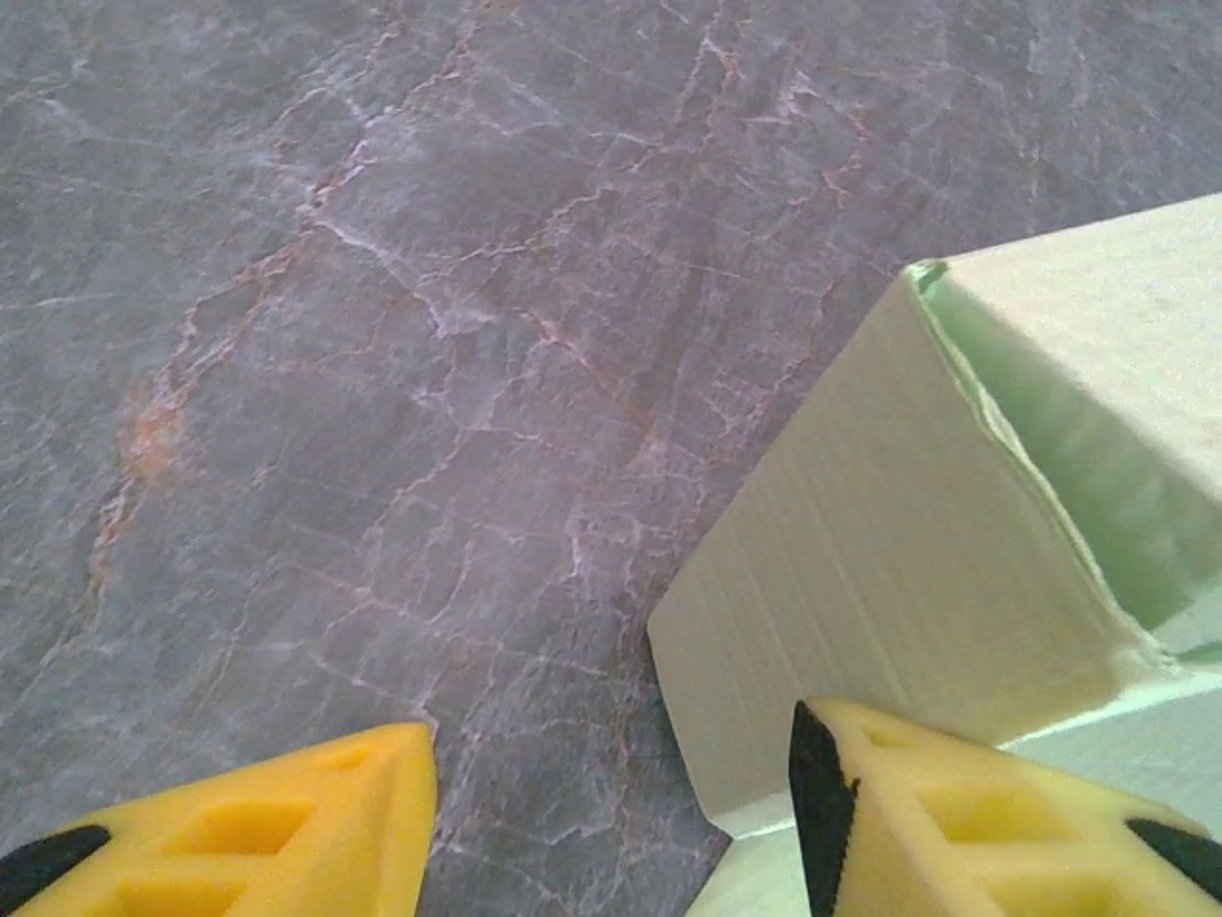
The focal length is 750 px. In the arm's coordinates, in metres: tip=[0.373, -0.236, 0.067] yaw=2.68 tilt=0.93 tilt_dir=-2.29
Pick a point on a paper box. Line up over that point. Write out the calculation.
Paper box: at (969, 545)
Going straight down, the gripper lands at: (525, 763)
Error right in the image ≈ 0.027 m
Error up in the image ≈ 0.016 m
Image right, in the arm's axes = (cos(yaw), sin(yaw)) = (cos(2.68), sin(2.68)) = (-0.895, 0.445)
Image up, in the arm's axes = (-sin(yaw), cos(yaw)) = (-0.445, -0.895)
Move = error right × image right + error up × image up = 0.027 × (-0.895, 0.445) + 0.016 × (-0.445, -0.895) = (-0.031, -0.002) m
Target = tip + move = (0.373, -0.236) + (-0.031, -0.002) = (0.342, -0.238) m
Distance to move = √((-0.031)² + (-0.002)²) = 0.031 m
Already lined up (within 0.02 m)? 0.031 ≥ 0.02, so no
